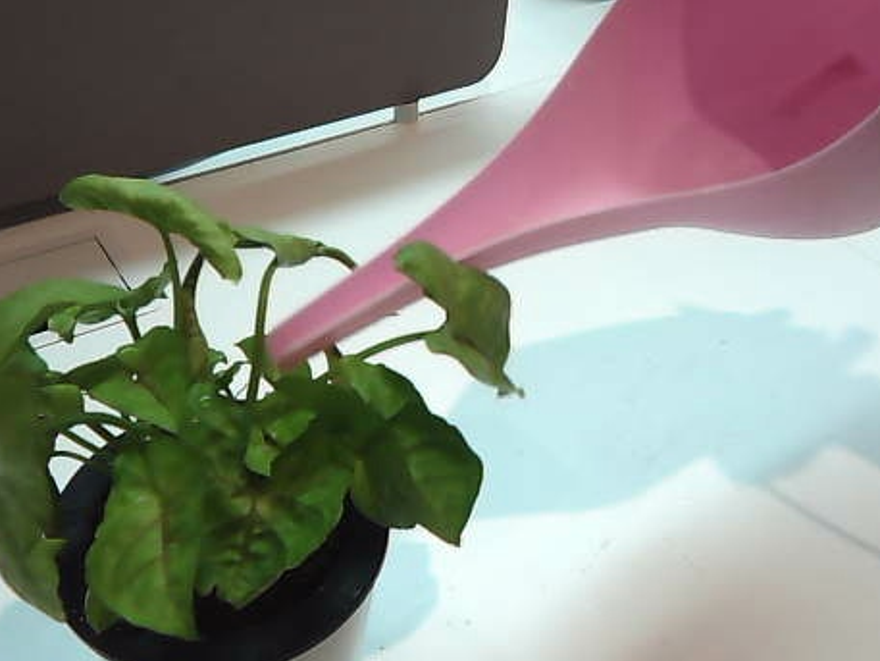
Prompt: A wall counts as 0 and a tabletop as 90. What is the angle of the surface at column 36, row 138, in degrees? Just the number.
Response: 4

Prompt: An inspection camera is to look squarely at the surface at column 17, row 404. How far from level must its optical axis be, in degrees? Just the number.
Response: 37

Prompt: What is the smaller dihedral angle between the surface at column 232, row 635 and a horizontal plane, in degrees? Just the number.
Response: 2

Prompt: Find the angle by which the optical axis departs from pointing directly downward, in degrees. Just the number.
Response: 50

